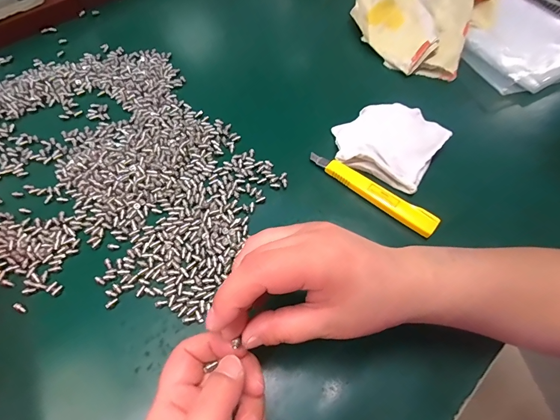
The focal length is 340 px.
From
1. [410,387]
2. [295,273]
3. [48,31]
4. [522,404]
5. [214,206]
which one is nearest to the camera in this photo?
[295,273]

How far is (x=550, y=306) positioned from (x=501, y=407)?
0.33 m

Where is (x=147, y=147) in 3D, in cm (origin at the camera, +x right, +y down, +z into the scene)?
(-13.6, -6.4, 34.2)

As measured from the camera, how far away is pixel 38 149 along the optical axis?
13.17 inches

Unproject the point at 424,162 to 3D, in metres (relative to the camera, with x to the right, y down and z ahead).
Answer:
(0.142, -0.047, 0.354)

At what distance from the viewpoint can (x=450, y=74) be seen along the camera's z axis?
0.44m

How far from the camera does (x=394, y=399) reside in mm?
258

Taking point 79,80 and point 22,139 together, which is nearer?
point 22,139

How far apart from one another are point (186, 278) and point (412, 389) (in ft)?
0.63

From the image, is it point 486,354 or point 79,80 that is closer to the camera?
point 486,354

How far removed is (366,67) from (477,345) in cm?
50.5

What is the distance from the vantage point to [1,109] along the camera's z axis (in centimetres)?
35.3

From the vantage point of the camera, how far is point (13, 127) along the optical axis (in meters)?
0.35

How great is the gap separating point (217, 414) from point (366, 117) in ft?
1.01

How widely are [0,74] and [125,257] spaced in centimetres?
29.9

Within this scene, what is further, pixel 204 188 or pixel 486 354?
pixel 204 188

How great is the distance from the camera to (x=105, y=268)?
280mm

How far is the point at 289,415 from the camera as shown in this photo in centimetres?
24.4

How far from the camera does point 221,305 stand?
0.18 meters

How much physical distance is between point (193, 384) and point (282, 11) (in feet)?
2.21

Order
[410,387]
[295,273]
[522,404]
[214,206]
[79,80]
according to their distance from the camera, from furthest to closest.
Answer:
[522,404]
[79,80]
[214,206]
[410,387]
[295,273]

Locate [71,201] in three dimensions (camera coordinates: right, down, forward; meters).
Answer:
(-0.197, -0.008, 0.309)

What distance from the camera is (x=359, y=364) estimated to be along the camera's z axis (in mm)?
270
